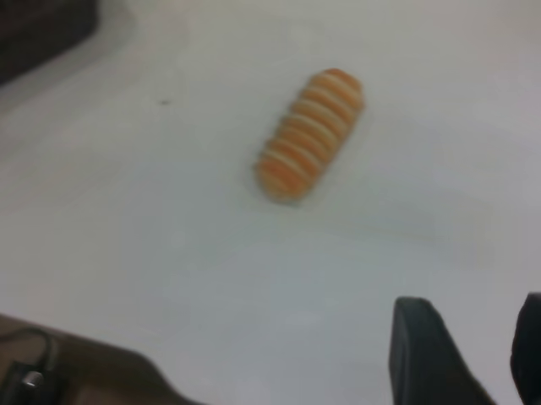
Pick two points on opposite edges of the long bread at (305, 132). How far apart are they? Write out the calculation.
Real size ≈ 6.0 cm
Edges: (282, 118), (337, 153)
Size in the image = sqrt((337 - 282)^2 + (153 - 118)^2) = 65 px
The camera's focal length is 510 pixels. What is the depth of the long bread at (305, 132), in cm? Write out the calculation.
Distance from the camera = focal length * real size / size in the image = 510 * 6.0 / 65 = 47.1 cm
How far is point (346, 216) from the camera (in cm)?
47.5
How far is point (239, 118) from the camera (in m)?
0.520
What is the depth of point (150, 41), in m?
0.561
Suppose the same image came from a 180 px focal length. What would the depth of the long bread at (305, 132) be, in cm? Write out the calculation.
Distance from the camera = focal length * real size / size in the image = 180 * 6.0 / 65 = 16.6 cm
